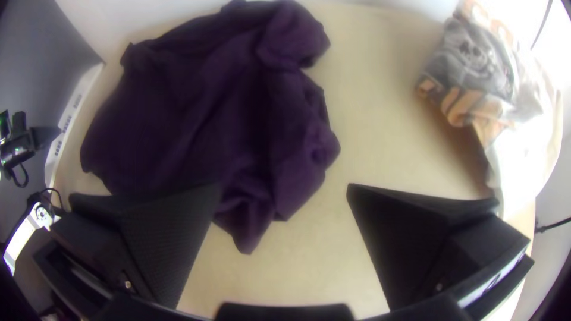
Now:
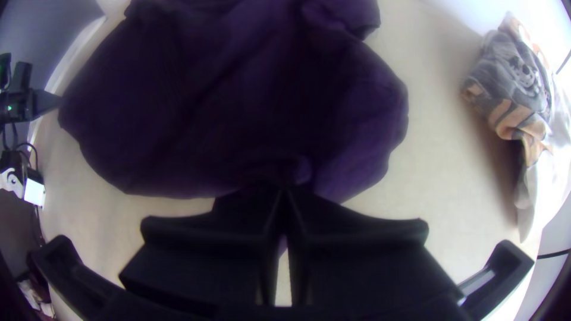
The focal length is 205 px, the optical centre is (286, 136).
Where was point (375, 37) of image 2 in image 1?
[328, 57]
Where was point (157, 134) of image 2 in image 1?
[169, 171]
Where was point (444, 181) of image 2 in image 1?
[402, 174]
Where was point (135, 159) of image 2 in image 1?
[155, 191]
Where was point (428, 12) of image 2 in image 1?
[386, 16]
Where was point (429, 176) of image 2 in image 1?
[385, 173]
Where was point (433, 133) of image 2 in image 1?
[388, 134]
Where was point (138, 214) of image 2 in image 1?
hidden
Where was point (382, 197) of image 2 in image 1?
[342, 195]
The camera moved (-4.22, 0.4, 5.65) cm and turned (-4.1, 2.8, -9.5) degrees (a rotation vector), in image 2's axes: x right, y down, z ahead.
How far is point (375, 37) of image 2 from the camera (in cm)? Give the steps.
In image 1: (328, 57)
Lens distortion: too large to triangulate
Estimated depth ≈ 23.0 cm
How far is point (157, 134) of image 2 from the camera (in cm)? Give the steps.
In image 1: (169, 171)
Lens distortion: too large to triangulate
Estimated depth ≈ 17.4 cm
